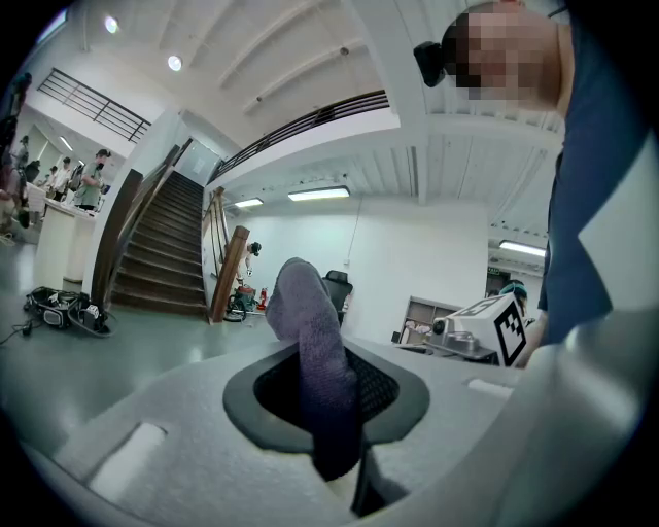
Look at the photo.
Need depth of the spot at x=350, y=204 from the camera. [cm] 270.6 centimetres.
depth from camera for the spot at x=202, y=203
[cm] 339.5 centimetres.
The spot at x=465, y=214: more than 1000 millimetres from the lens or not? Yes.
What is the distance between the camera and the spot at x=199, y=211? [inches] 119.1 inches.
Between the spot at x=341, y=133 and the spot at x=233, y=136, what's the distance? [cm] 553.4 centimetres.
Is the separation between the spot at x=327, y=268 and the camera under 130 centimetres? No.
